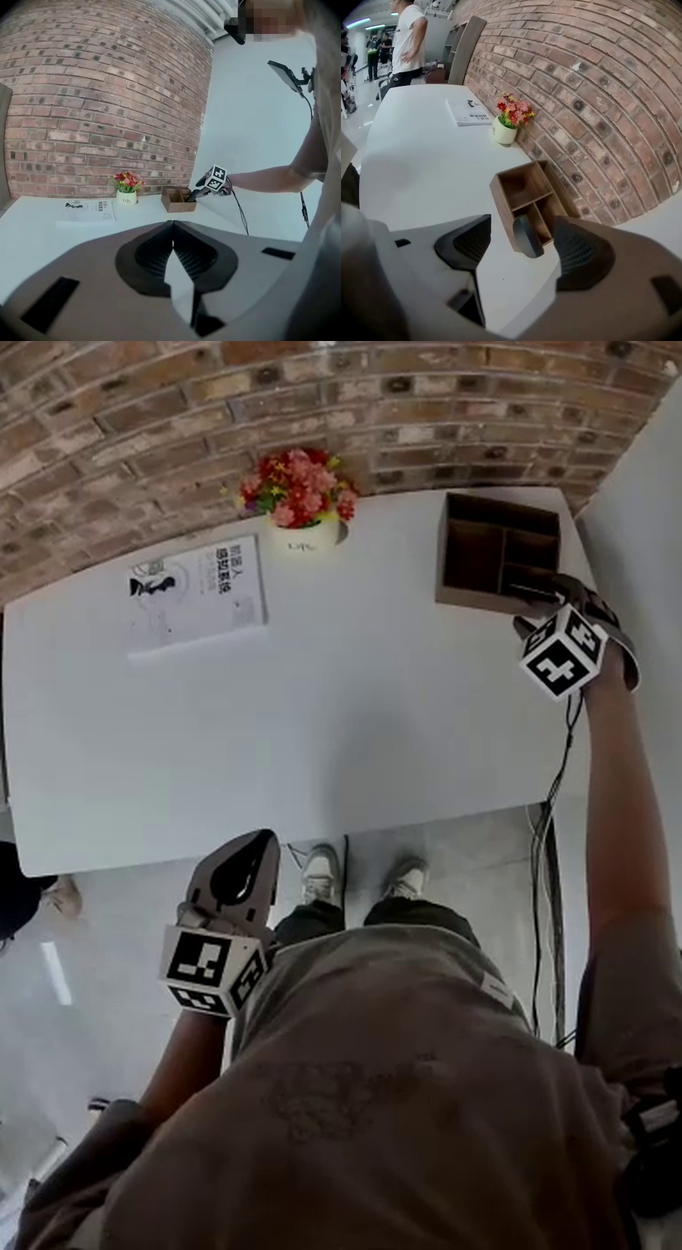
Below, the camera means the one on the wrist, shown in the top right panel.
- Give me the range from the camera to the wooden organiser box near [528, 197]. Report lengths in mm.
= 306
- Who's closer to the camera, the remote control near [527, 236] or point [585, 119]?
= remote control near [527, 236]
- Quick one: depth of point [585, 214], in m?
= 0.341
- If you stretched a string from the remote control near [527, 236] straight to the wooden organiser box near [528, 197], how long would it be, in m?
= 0.220
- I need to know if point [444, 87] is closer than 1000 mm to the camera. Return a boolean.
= True
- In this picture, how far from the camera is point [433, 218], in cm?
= 19.4
